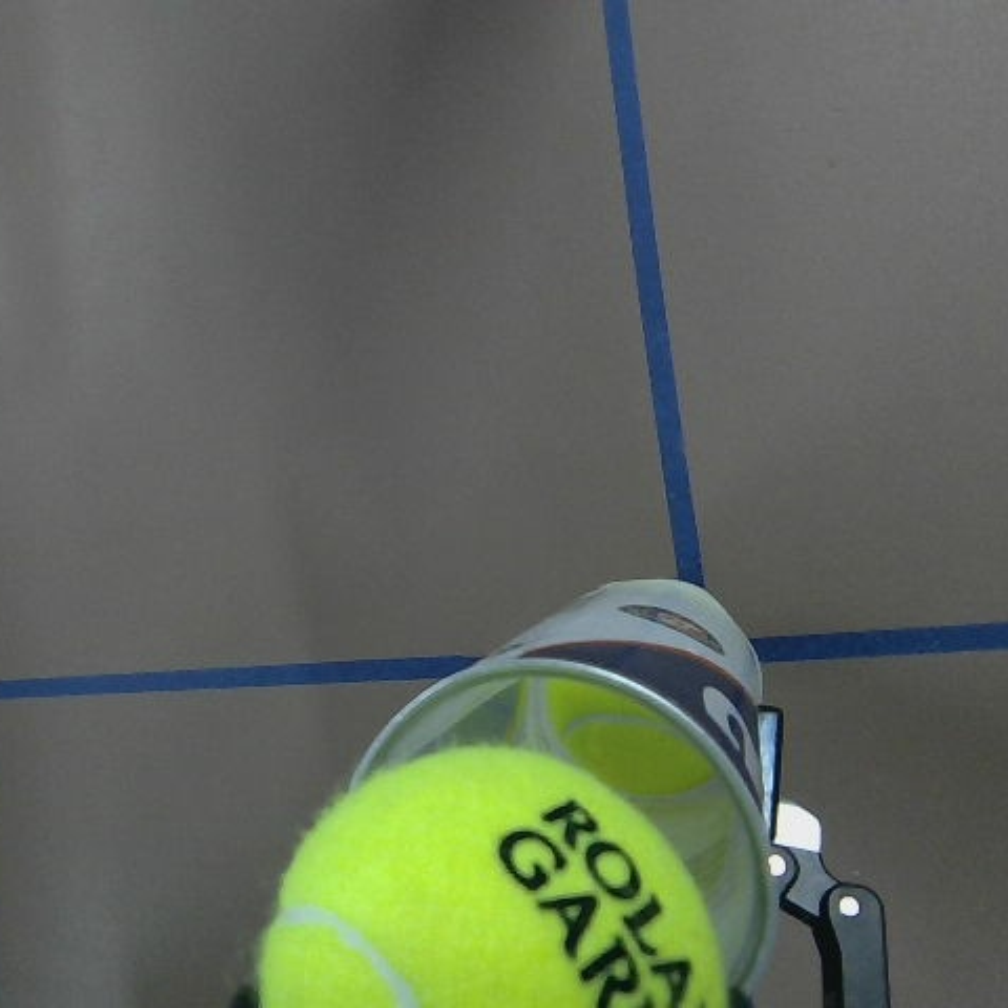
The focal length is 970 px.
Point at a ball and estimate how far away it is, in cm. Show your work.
Pixel: (481, 876)
Endpoints: (284, 876), (689, 876)
Apparent span = 689 − 284 = 405 px
Physical span ≈ 4.4 cm
Depth = focal length × physical span / apparent span = 970 × 4.4 / 405 = 10.5 cm
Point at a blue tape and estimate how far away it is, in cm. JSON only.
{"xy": [664, 400], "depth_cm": 40.0}
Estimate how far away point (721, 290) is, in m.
0.39
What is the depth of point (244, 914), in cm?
47.1
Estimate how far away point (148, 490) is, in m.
0.49
